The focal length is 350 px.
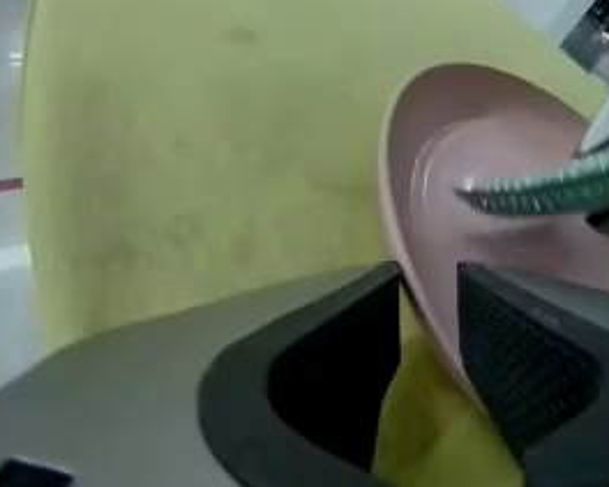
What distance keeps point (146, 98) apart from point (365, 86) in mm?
129

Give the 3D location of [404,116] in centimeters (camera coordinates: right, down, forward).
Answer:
(4.4, -5.6, 14.8)

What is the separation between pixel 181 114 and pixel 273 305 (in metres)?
0.11

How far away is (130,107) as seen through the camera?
148 mm

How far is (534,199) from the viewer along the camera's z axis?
0.12 metres

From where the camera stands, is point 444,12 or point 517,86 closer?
point 517,86

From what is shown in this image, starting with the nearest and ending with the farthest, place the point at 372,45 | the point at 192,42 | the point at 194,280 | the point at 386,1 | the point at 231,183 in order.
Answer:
the point at 194,280 < the point at 231,183 < the point at 192,42 < the point at 372,45 < the point at 386,1

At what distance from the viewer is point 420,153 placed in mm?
155

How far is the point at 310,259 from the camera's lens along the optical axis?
14.7cm

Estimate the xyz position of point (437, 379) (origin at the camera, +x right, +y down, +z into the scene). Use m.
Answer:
(0.047, 0.055, 0.136)

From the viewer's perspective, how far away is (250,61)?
18.5cm

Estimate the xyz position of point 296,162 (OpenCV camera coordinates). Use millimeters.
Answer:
(-5, -37, 165)

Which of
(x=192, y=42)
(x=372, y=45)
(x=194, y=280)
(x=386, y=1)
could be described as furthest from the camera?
(x=386, y=1)

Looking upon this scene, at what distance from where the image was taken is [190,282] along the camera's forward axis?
13.0 cm

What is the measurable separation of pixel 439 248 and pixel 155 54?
0.545 ft

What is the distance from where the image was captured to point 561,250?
0.15m

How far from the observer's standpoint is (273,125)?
0.17 meters

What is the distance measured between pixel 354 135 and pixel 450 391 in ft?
0.43

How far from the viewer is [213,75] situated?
17.2 centimetres

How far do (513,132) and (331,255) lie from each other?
128mm

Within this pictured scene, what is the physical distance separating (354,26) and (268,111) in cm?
12.9

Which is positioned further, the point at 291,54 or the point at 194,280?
the point at 291,54

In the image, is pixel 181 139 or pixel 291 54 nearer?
pixel 181 139
